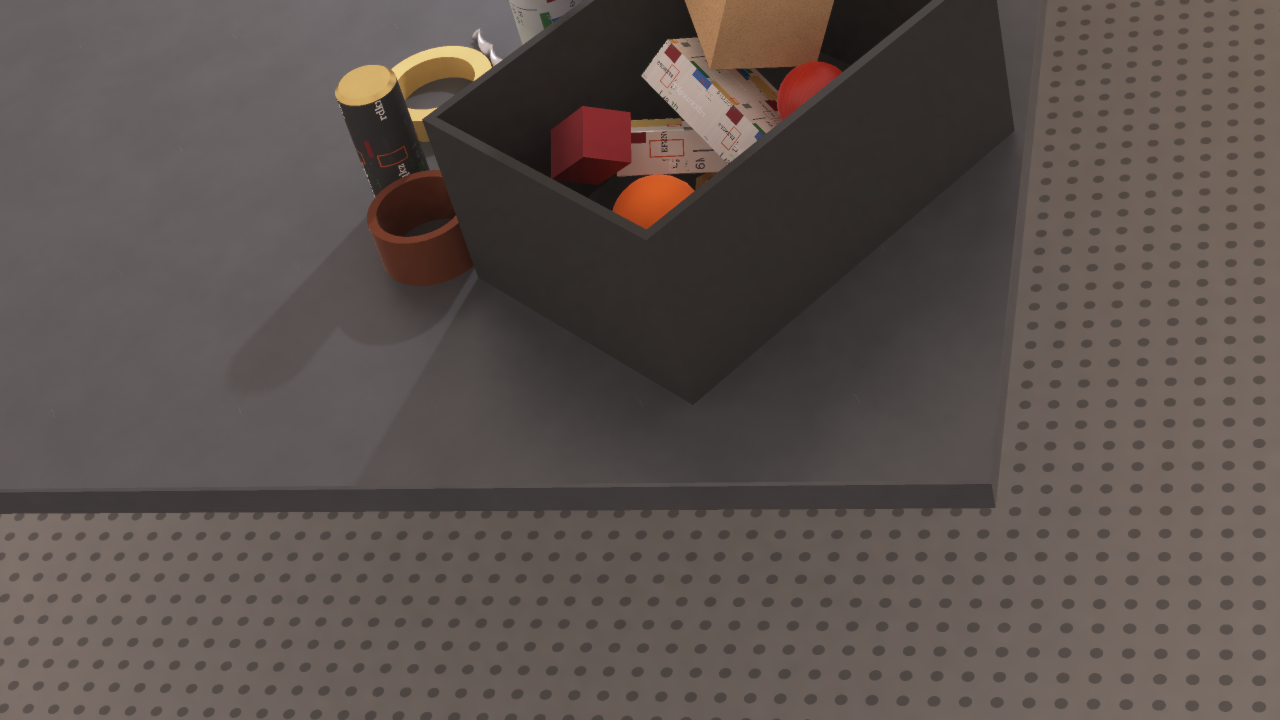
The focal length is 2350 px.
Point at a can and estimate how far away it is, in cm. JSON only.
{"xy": [380, 125], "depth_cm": 196.0}
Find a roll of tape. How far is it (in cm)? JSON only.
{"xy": [409, 213], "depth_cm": 201.2}
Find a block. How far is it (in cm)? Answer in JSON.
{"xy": [591, 145], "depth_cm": 185.5}
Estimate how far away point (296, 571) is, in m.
2.706
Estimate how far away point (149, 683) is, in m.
2.630
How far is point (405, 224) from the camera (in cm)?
201.5
